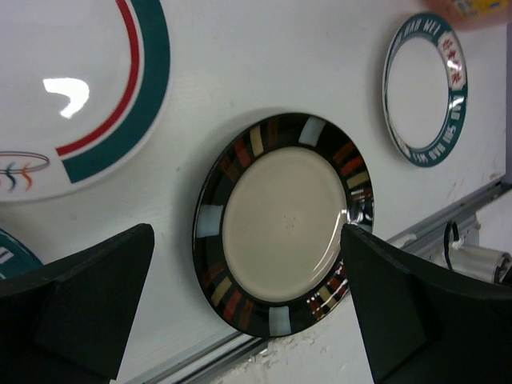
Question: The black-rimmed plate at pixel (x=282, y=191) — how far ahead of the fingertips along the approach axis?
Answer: roughly 12 centimetres

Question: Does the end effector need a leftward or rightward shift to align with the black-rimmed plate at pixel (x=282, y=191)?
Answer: right

